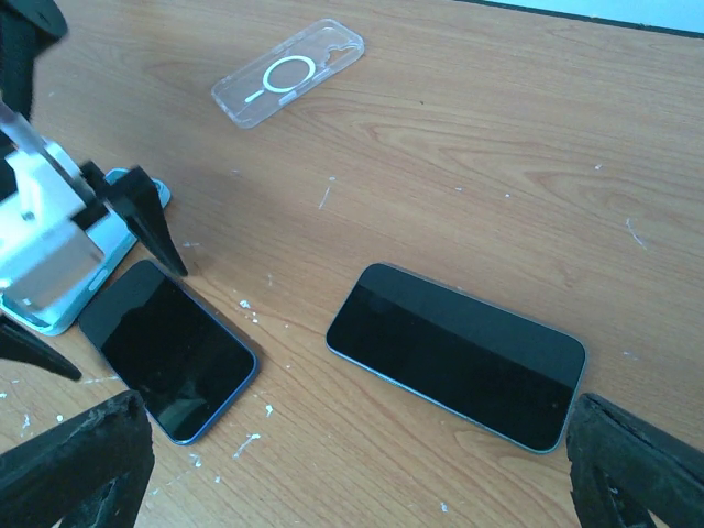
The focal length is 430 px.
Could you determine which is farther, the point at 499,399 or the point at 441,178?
the point at 441,178

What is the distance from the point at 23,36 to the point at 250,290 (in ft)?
0.625

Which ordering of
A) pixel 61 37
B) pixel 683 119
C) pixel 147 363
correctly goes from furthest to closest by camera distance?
pixel 683 119 > pixel 147 363 > pixel 61 37

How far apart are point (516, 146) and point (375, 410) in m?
0.228

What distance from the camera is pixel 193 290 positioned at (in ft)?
1.069

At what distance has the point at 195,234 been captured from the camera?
353 millimetres

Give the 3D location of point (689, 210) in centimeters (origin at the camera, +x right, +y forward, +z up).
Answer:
(22.6, 28.5, 3.4)

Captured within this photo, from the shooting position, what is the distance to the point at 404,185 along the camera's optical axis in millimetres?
339

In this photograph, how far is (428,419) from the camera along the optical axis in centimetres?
25.0

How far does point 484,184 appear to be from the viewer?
326 mm

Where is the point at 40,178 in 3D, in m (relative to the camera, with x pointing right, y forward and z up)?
(-0.151, 0.206, 0.040)

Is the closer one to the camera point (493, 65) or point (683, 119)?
point (683, 119)

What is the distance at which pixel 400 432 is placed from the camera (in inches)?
9.83

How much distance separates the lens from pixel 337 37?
449mm

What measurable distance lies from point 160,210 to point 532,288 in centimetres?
25.1

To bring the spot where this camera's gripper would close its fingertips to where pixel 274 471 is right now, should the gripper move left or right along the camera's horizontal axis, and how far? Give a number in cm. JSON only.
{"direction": "left", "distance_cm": 4.7}

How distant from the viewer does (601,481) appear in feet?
0.271

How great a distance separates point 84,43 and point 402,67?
0.426 meters

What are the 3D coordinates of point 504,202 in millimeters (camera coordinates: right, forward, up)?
(112, 315, 43)

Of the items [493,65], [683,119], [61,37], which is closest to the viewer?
[61,37]

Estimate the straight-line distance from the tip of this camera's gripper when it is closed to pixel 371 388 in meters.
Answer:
0.176

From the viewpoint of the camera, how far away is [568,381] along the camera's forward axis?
239 millimetres

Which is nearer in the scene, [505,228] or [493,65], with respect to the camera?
[505,228]

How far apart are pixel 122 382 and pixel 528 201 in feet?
1.029

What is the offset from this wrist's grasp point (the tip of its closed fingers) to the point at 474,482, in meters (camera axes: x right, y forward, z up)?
(0.065, 0.135, -0.086)

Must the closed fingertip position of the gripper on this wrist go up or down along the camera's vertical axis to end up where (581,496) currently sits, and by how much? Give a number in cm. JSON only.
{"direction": "down", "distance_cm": 1.7}

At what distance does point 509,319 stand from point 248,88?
0.339 meters
